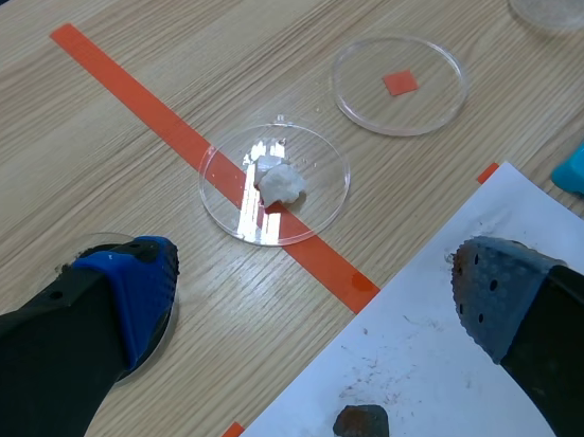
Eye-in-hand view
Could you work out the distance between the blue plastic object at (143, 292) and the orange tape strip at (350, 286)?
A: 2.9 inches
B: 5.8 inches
B
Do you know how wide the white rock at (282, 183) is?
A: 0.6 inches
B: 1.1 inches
B
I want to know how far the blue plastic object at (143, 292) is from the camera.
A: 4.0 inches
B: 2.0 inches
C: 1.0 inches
A
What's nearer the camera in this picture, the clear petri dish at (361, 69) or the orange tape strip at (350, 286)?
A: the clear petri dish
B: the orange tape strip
B
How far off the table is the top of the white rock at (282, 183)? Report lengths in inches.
0.7 inches
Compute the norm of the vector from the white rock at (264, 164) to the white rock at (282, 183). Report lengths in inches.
0.7 inches
